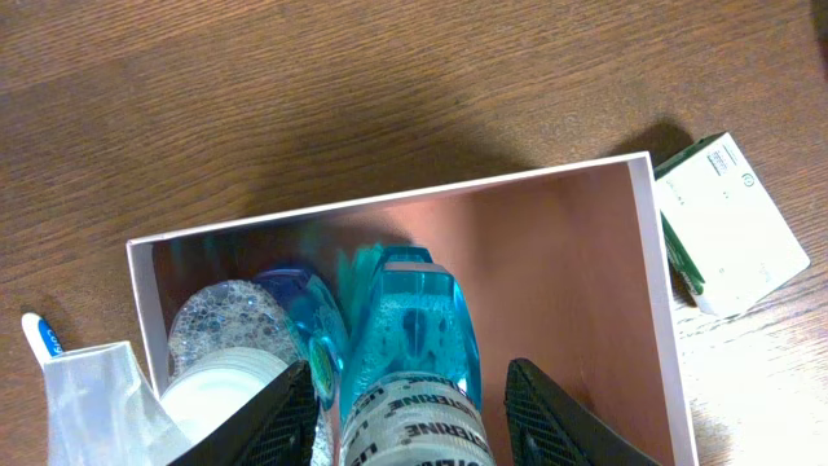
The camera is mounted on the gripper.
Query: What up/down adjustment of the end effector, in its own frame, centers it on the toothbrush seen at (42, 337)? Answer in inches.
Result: down by 3 in
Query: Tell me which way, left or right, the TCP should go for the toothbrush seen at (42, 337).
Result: left
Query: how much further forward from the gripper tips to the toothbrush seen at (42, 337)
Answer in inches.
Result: 4 in
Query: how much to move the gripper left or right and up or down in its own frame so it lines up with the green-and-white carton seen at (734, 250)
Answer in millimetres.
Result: right by 170 mm, then down by 33 mm
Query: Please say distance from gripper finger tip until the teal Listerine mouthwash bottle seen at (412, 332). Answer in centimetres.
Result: 1 cm
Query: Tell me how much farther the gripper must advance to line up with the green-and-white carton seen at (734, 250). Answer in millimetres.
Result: 124 mm
